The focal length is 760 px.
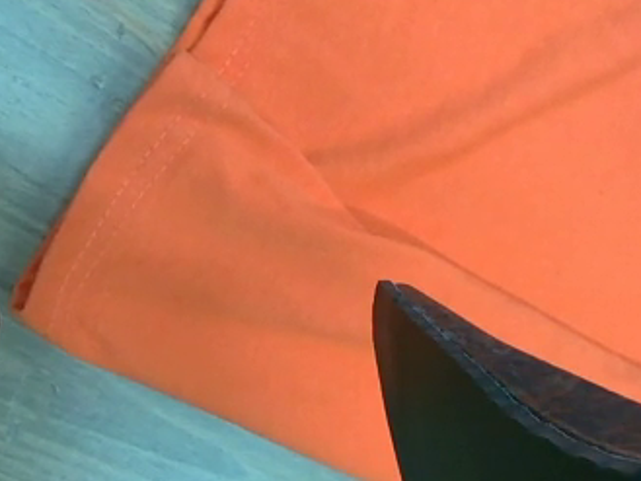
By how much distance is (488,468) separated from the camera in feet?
0.321

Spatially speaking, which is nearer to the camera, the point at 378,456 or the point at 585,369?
the point at 378,456

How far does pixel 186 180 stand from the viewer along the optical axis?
239mm

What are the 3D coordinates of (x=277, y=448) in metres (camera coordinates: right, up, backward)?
(-0.015, -0.072, -0.266)

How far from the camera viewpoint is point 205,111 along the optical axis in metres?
0.239

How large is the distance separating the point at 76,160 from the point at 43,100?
0.021 meters

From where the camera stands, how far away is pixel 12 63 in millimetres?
213

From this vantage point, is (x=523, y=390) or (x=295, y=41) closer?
(x=523, y=390)

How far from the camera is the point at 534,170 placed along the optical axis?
0.297 meters

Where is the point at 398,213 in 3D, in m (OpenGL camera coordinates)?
(0.026, 0.010, -0.274)

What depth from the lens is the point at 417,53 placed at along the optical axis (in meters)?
0.269

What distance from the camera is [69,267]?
0.227 m

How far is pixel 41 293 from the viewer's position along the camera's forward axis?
0.223 meters

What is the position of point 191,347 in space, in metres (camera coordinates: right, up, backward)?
(-0.042, -0.035, -0.247)

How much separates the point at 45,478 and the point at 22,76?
12.5cm

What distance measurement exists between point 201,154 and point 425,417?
140 millimetres

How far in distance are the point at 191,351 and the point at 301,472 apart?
0.062 m

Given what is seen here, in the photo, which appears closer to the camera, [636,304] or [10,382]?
[10,382]

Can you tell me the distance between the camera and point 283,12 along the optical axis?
0.246m

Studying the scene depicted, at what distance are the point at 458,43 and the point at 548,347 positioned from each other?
121mm

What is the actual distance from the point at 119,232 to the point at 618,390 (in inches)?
8.33

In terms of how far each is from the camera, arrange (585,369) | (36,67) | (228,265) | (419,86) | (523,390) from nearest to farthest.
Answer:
(523,390), (36,67), (228,265), (419,86), (585,369)

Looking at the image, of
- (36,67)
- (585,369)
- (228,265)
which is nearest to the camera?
(36,67)
